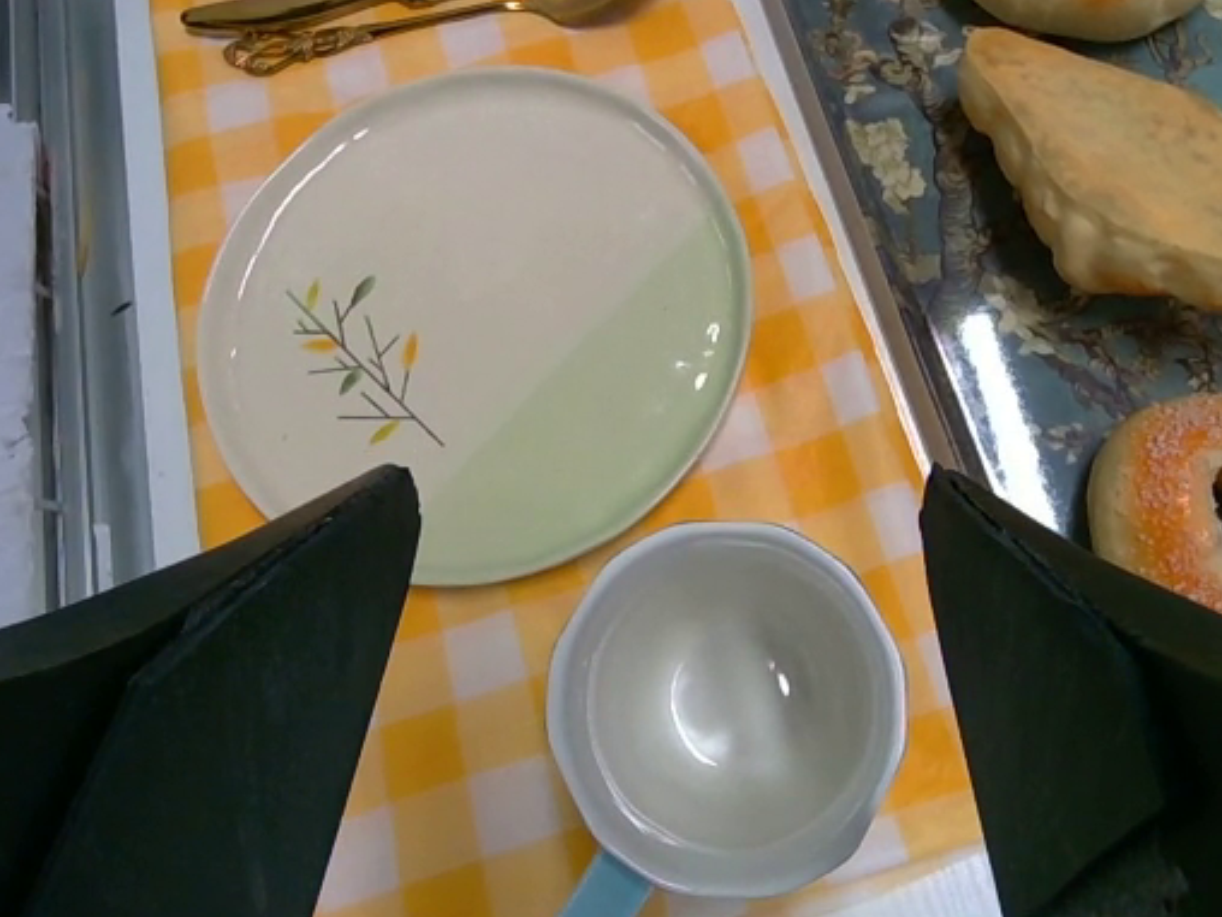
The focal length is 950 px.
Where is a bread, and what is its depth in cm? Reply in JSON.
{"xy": [1148, 193], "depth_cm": 30.6}
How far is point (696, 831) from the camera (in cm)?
22.2
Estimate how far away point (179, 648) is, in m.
0.079
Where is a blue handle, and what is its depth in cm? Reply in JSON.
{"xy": [607, 901], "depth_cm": 21.5}
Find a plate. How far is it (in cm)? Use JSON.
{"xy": [484, 287], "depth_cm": 36.4}
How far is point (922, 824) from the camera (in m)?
0.292
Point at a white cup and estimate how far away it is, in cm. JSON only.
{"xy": [725, 684], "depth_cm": 24.7}
